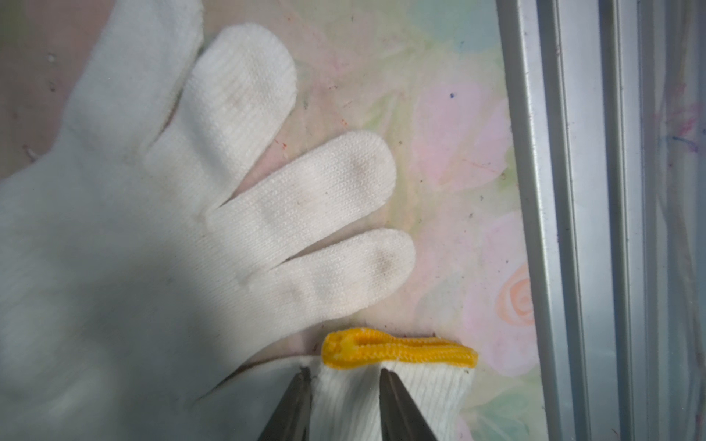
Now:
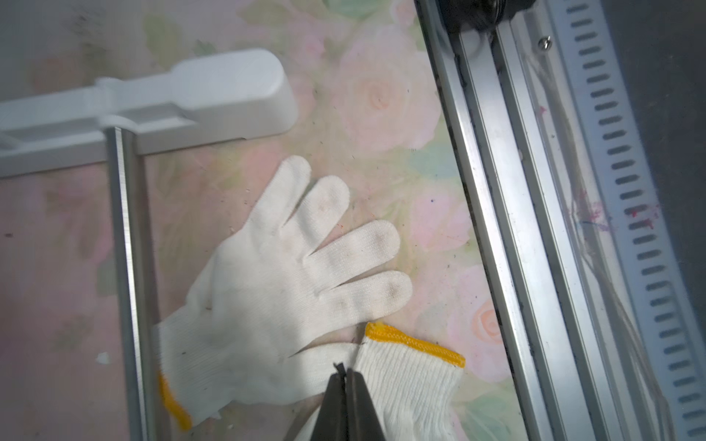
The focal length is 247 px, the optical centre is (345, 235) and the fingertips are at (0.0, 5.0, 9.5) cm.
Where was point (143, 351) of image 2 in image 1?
out of view
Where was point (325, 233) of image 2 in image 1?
[249, 158]
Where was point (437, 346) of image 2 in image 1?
[443, 346]
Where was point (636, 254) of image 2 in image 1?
out of view
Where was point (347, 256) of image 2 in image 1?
[298, 205]
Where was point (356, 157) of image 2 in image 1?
out of view
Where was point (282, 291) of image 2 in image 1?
[168, 282]
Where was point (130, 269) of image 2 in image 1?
out of view
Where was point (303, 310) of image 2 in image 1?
[219, 312]
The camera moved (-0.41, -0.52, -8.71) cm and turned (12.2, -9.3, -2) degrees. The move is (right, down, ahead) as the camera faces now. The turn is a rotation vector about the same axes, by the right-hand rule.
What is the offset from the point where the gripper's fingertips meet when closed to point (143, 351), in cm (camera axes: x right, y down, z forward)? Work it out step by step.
Match in image 1: out of view, so can't triangulate
Estimated depth ≈ 17.5 cm
Right of the camera ≈ -14.3 cm
Down from the camera ≈ 7.6 cm
Offset = (right, down, depth) - fingertips = (-14.3, 7.6, 17.5) - (0.0, 5.0, 9.5) = (-14.3, 2.6, 8.0) cm
Between the fingers? no
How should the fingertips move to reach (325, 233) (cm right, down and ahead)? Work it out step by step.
Match in image 1: (249, 158)
Lens distortion: small
Without the rotation = (249, 158) rotated by (-12.2, 9.3, 2) degrees = (297, 213)
Disparity in x = 297 - 325 = -28 px
Pixels from centre = 297 - 345 = -48 px
Depth = (focal length * move right - pixels from centre * move ahead) / disparity = (247 * (-0.41) - (-48) * (-8.71)) / (-28) = (-101.27 - 418.08) / (-28) = -519.35 / (-28) = 18.5 cm
Right of the camera = (x - centre x) * depth / focal length = (325 - 345) * 18.5 / 247 = -1.5 cm
Down from the camera = (y - centre y) * depth / focal length = (233 - 235) * 18.5 / 247 = -0.1 cm
Offset = (right, down, depth) - fingertips = (-1.5, -0.1, 18.5) - (0.0, 5.0, 9.5) = (-1.5, -5.1, 9.0) cm
Between the fingers? no
